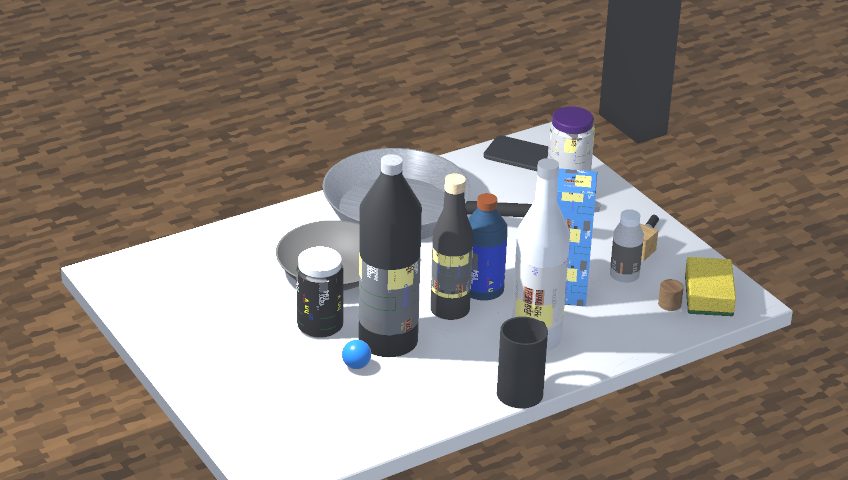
Need the camera-distance difference: pixel [346, 160] minus the bottle at [389, 263]. Give it in centimeters. Round it. About 46 cm.
what depth is pixel [40, 202] at
Give it in centimeters. Round it. About 435 cm.
Work out how far the mug at [522, 362] is from the camera's viewpoint. Give it in centimeters. Round it. About 274 cm.
